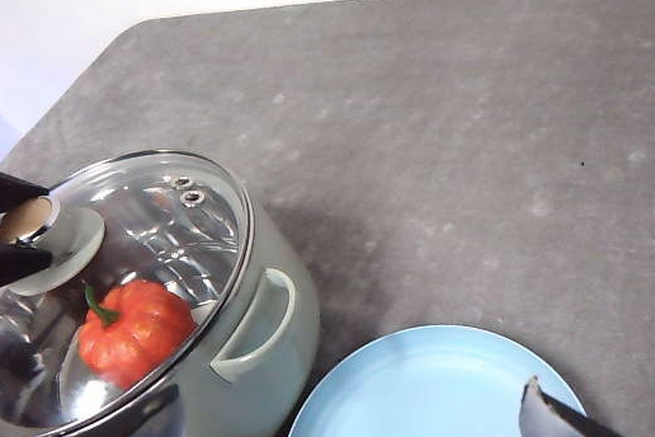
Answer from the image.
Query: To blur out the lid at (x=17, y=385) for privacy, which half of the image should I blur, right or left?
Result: Left
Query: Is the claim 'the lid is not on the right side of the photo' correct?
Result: Yes
